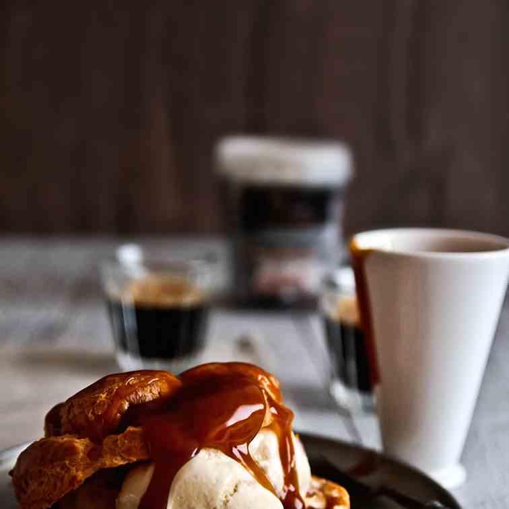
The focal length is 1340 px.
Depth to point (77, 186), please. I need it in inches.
45.6in

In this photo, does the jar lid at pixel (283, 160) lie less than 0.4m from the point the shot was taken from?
No

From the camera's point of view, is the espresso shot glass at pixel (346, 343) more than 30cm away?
Yes

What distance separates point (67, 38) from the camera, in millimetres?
1133mm

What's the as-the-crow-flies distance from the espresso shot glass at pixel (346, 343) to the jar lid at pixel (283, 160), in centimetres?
20.4cm

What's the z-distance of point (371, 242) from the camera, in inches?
24.1in

